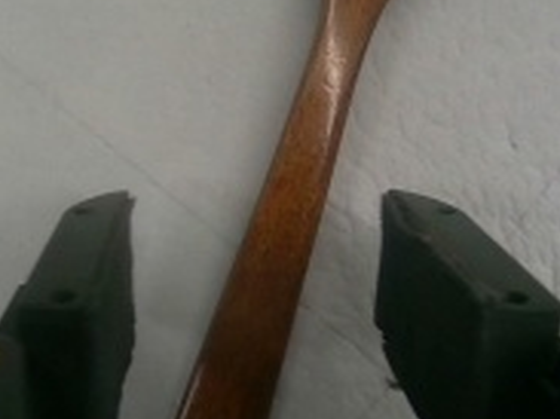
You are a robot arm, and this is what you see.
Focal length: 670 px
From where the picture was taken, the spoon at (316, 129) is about 11.5 centimetres away.
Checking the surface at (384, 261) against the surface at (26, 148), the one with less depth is the surface at (384, 261).
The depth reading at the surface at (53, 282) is 7.2 centimetres.
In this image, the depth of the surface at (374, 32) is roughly 12.3 centimetres.
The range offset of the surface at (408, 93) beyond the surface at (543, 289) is 4.8 centimetres.
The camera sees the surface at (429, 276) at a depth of 8.1 centimetres.
